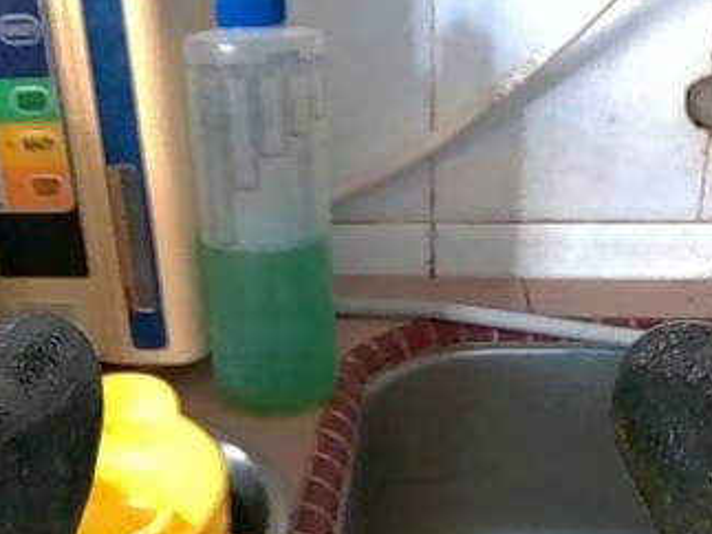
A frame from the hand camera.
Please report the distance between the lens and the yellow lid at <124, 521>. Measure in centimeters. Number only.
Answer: 26.3
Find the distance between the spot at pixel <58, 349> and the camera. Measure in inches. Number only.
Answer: 3.6
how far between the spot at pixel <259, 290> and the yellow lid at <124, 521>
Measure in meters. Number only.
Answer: 0.149
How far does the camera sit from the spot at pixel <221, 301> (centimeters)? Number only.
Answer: 40.0
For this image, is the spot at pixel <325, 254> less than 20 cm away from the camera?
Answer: No.
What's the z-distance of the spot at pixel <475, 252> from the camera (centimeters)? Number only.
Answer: 57.7
